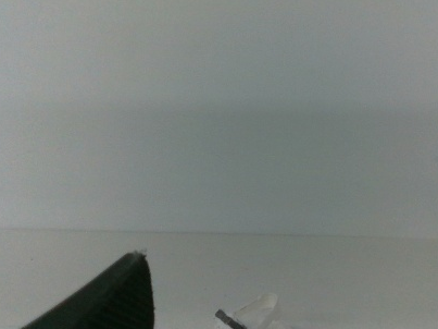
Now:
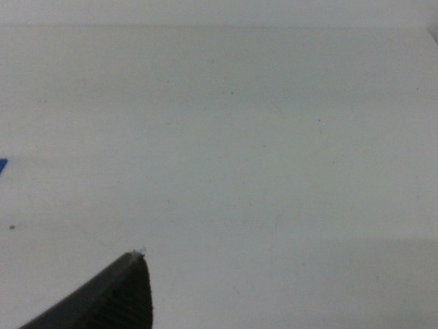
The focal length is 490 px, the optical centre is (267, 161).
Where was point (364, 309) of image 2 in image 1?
out of view
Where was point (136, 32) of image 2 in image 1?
[177, 237]
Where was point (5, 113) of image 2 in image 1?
hidden
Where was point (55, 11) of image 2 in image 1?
[109, 217]
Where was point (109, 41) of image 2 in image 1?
[152, 247]
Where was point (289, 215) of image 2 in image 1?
out of view
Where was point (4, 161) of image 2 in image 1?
out of view
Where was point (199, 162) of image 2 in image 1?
out of view
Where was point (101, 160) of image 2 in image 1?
out of view
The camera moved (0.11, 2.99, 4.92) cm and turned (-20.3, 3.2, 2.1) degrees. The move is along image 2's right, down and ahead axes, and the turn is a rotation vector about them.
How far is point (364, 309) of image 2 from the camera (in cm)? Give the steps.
Match in image 1: out of view, so can't triangulate
Depth ≈ 27.3 cm
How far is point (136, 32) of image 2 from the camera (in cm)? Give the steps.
Match in image 1: (177, 237)
Lens distortion: small
Corrected for the turn = (177, 237) rotated by (20.3, -3.2, -2.1) degrees = (147, 65)
Shift in y = 65 − 32 = 33 px
Pixels from centre = 65 − 161 = -96 px
Depth = (focal length × move down − pixels from centre × move ahead) / shift = (490 × 2.99 − (-96) × 4.92) / 33 = (1465.1 − (-472.32)) / 33 = 1937.42 / 33 = 58.7 cm
